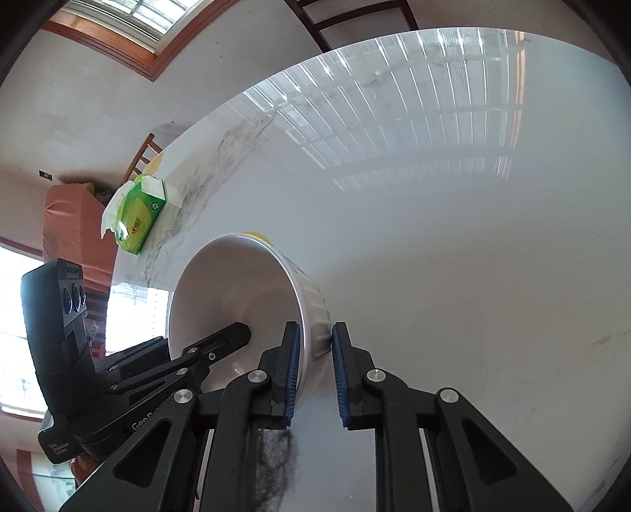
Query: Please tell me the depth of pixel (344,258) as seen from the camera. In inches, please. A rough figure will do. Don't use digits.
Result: Six inches.
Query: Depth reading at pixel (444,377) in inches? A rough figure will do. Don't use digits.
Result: Four inches.
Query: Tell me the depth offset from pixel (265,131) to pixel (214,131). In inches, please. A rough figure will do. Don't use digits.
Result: Three inches.
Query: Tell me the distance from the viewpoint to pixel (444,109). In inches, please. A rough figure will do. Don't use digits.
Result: Six inches.
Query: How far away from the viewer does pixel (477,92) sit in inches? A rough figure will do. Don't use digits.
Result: Five inches.
